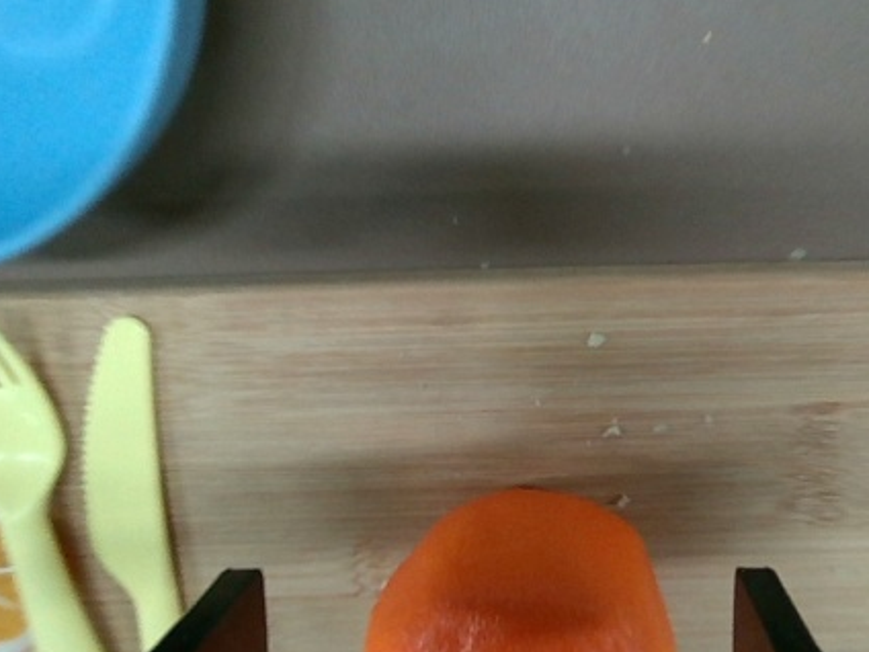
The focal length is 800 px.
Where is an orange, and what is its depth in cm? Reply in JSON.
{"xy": [519, 646], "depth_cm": 16.3}
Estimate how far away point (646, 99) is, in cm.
20.2
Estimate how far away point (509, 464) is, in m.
0.214
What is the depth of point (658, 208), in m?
0.209
